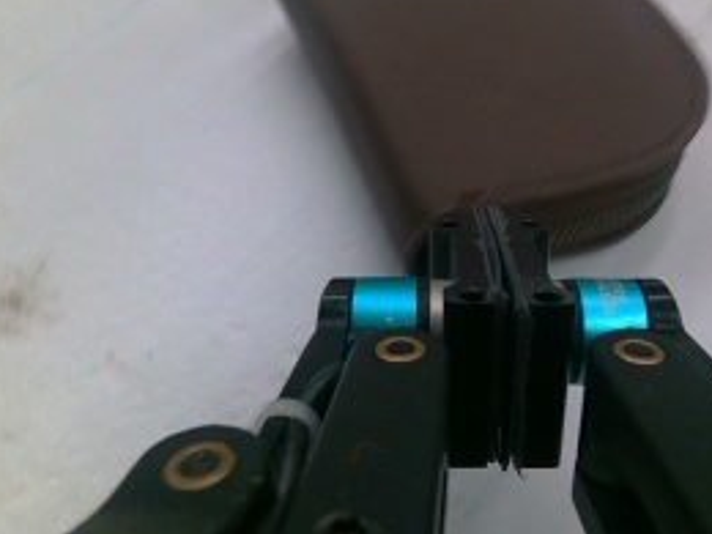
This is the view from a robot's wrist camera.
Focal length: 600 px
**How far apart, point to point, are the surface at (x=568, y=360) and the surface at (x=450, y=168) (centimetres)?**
approximately 5cm

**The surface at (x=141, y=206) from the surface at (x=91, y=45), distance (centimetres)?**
approximately 7cm

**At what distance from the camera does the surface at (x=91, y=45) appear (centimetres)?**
approximately 19cm

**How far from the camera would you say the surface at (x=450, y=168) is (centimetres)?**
approximately 12cm

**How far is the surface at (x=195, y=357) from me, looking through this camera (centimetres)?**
approximately 14cm

